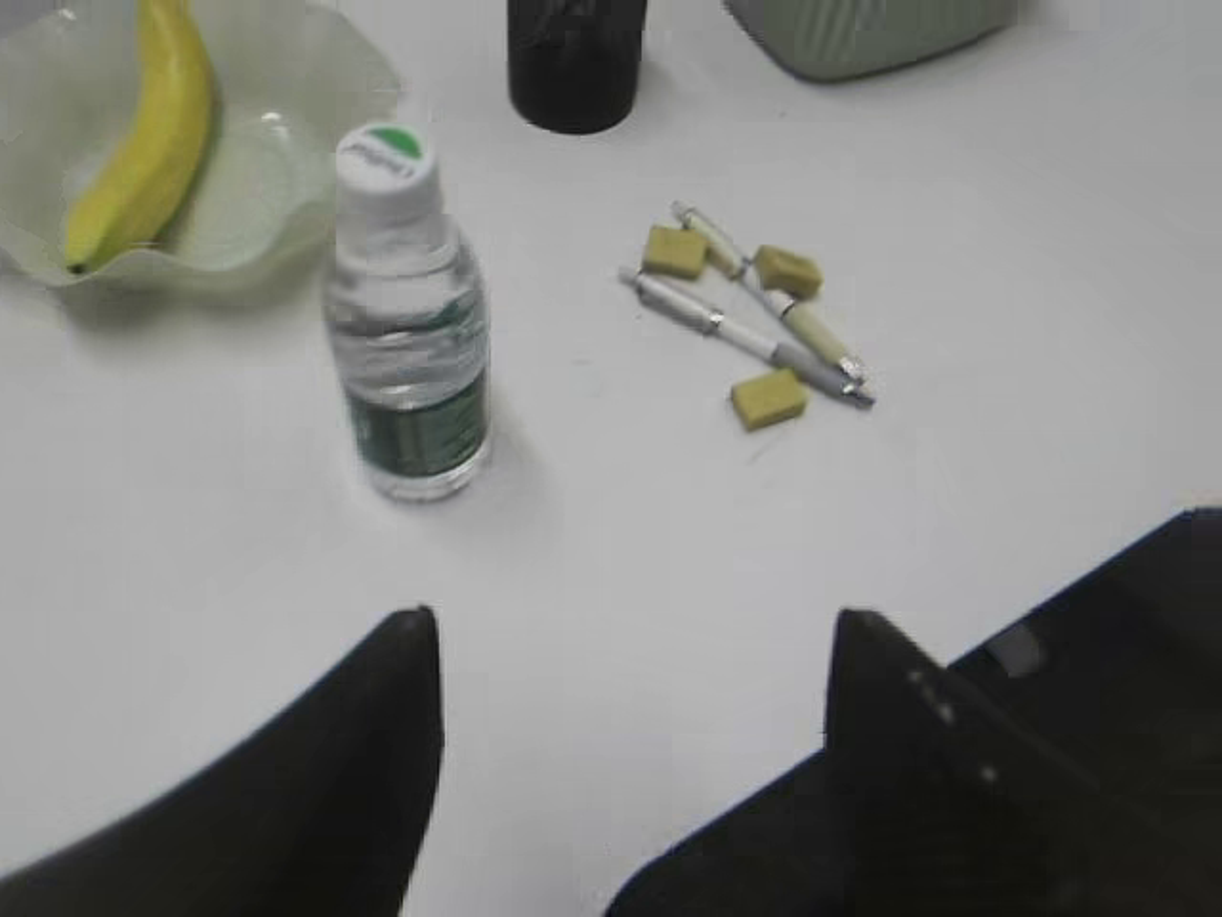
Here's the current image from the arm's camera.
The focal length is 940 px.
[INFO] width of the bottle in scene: 2.2 inches
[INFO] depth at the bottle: 12.4 inches
